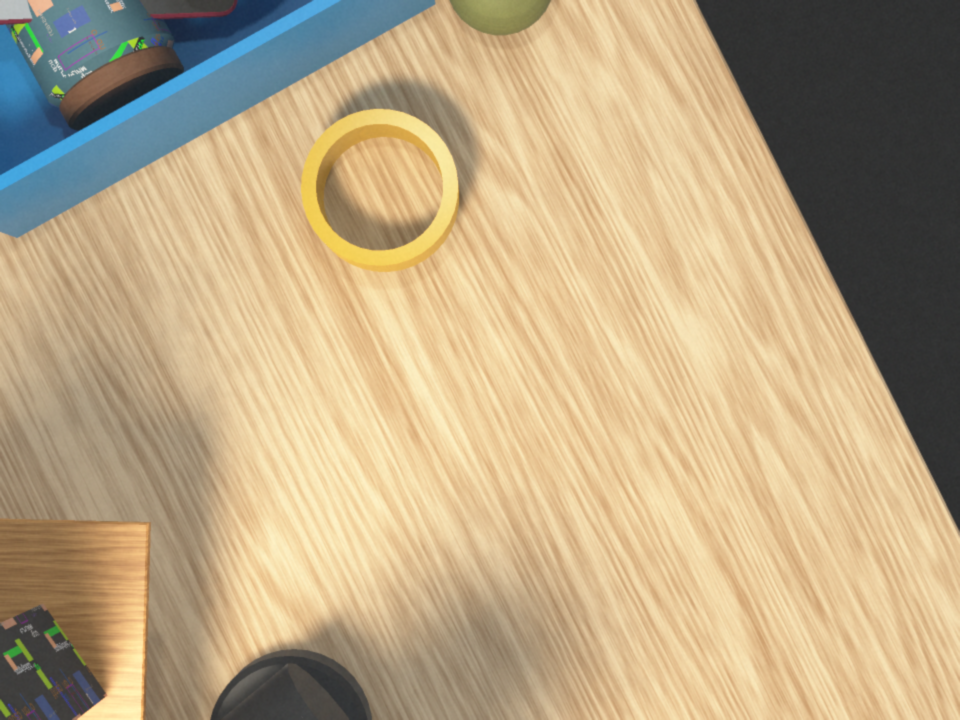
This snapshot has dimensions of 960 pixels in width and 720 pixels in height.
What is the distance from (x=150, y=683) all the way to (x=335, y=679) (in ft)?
0.404

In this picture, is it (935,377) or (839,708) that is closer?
(839,708)

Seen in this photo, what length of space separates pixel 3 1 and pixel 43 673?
398mm

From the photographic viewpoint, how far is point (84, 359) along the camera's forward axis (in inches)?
39.73

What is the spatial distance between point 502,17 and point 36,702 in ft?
1.568

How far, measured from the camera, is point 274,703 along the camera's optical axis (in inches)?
34.81

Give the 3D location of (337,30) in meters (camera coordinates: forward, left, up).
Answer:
(0.950, 0.084, 0.194)

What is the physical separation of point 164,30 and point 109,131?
0.093 meters

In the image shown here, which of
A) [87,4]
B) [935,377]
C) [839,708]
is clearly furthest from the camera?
[935,377]

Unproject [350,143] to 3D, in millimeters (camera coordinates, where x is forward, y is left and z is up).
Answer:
(1001, 80, 134)

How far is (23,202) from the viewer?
37.02 inches

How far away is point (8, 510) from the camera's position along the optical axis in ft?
3.302

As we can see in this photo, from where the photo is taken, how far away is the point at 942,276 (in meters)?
1.723

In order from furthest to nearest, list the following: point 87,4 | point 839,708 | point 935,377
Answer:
point 935,377
point 839,708
point 87,4

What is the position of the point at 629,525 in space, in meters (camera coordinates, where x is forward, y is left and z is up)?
(1.006, -0.093, -0.103)

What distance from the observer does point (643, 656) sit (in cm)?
100.4

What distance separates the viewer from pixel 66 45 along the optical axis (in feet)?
3.048

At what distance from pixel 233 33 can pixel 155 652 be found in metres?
0.389

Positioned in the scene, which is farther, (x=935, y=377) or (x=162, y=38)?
(x=935, y=377)

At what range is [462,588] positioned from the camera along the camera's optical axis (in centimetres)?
100.5

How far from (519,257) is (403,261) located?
85 millimetres

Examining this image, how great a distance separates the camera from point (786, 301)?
1.010m
